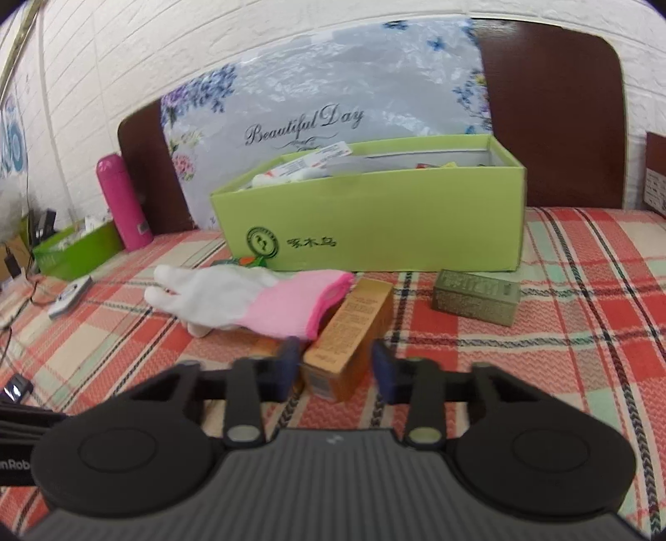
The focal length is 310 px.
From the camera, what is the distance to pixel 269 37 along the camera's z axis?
1.119 ft

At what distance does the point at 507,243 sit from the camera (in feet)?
0.70

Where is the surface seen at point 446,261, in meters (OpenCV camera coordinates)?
(0.092, -0.006, 0.243)

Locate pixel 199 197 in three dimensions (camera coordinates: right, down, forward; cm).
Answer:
(-22.8, -12.3, 48.3)

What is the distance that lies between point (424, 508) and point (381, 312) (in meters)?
0.15

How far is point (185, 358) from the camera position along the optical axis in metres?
0.22

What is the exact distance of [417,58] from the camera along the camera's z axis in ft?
0.96

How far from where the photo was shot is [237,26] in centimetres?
33.8

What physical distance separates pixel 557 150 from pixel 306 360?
1.237 ft

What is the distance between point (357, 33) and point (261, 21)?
0.15 meters

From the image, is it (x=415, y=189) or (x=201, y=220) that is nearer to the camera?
(x=415, y=189)

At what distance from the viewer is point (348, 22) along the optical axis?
308 mm

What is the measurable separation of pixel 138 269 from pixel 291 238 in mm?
287

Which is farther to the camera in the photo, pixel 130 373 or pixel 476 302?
pixel 130 373

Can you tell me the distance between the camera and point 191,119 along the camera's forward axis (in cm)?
41.1

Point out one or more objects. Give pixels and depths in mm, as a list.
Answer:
- glove (250,300): 201 mm
- open green box (375,225): 245 mm
- small olive-gold box (477,296): 189 mm

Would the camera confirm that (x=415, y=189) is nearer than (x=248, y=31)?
Yes

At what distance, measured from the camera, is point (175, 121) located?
16.48 inches
